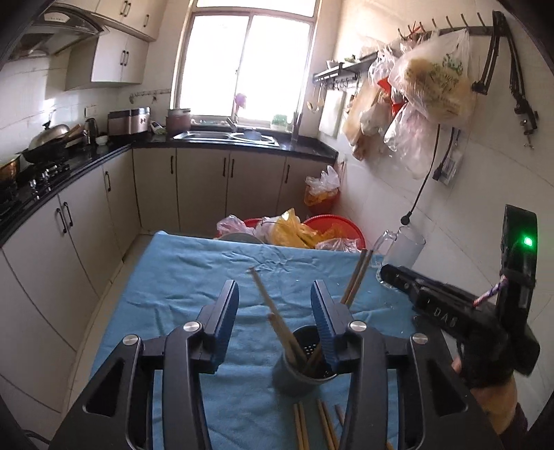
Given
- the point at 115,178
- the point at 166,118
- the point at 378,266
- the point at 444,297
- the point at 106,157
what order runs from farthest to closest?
the point at 166,118 > the point at 115,178 > the point at 106,157 > the point at 378,266 > the point at 444,297

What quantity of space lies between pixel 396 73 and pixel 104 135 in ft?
6.089

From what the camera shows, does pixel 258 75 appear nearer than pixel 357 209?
No

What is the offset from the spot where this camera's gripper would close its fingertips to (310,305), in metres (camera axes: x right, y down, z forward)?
(0.071, 0.117, 0.282)

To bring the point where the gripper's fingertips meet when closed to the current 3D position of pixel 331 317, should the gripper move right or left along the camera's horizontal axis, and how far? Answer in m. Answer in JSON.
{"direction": "right", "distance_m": 0.023}

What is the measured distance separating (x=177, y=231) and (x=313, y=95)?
160.1 cm

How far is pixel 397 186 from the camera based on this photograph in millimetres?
743

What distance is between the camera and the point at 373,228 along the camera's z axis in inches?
35.63

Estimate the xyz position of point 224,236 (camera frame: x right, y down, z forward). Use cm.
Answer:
(-20.9, 2.5, 86.5)

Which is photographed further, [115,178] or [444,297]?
[115,178]

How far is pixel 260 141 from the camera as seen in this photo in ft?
4.607

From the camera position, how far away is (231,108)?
167.4cm

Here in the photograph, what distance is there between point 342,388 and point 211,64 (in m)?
2.193

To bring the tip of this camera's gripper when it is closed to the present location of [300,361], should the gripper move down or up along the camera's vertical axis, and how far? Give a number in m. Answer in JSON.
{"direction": "down", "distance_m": 0.131}

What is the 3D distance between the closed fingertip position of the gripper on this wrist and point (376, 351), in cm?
8.2

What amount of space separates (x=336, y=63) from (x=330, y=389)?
1.553 m

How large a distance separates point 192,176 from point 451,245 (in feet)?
4.765

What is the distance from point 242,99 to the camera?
1.387m

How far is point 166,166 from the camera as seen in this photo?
1.274 metres

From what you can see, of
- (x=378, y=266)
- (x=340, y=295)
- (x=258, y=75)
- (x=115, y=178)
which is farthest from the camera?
(x=258, y=75)

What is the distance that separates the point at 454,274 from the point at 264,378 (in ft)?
1.868

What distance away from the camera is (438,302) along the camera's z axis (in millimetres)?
107

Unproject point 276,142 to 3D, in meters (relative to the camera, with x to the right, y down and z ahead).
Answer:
(0.007, -0.650, 1.476)

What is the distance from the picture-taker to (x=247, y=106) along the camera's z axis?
1674 millimetres

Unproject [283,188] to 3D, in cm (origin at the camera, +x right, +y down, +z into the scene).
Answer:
(5.4, -29.2, 145.1)

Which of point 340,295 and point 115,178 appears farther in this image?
point 115,178

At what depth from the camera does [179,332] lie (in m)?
0.067
